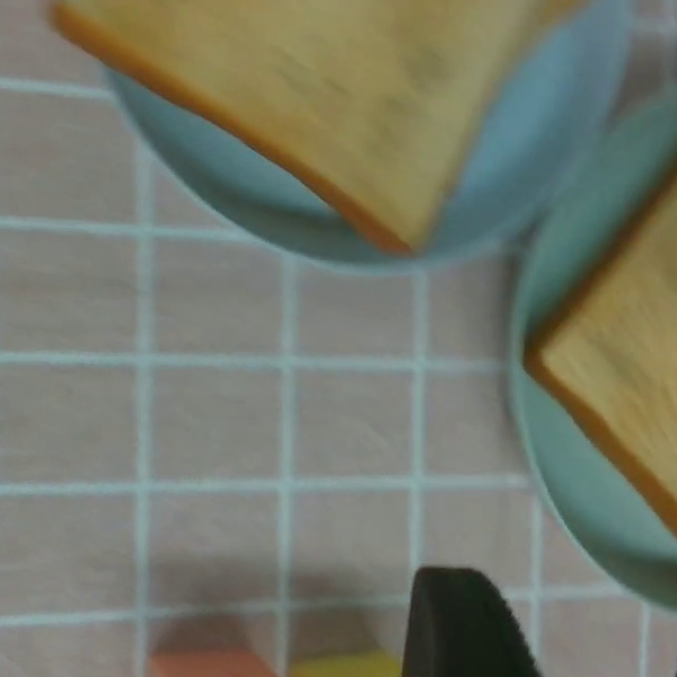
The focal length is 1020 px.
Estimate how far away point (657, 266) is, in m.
0.351
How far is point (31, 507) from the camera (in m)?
0.310
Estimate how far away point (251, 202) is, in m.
0.319
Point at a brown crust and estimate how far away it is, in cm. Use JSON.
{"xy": [80, 31], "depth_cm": 26.1}
